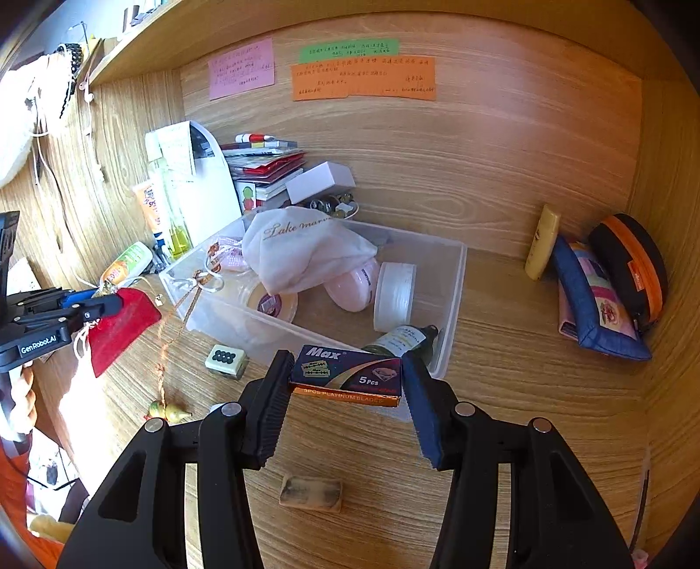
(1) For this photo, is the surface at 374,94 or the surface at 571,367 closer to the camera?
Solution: the surface at 571,367
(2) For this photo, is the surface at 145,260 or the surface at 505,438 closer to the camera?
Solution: the surface at 505,438
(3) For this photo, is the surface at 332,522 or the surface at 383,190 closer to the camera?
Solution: the surface at 332,522
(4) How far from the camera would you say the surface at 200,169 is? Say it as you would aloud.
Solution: thirty-one centimetres
